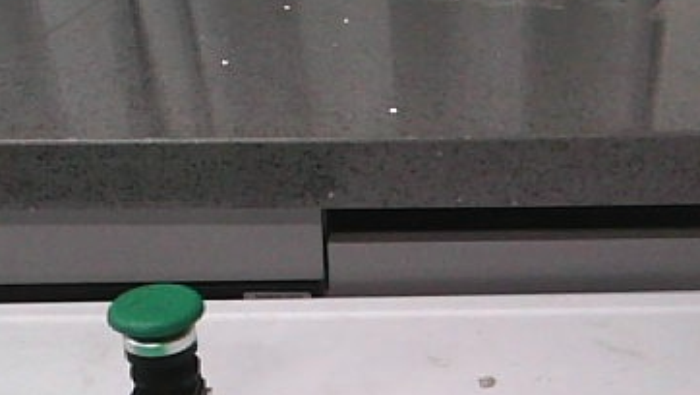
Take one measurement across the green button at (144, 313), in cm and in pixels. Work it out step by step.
True size ≈ 3.7 cm
Endpoints: (109, 313), (202, 313)
Size in pixels = 202 − 109 = 93 px
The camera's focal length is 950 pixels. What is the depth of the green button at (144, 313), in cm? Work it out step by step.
Depth = focal length × true size ÷ size in pixels = 950 × 3.7 ÷ 93 = 37.8 cm
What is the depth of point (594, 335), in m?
0.52
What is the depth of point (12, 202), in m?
0.52
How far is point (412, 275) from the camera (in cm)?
56.1
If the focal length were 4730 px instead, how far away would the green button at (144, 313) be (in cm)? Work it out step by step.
Depth = focal length × true size ÷ size in pixels = 4730 × 3.7 ÷ 93 = 188.2 cm
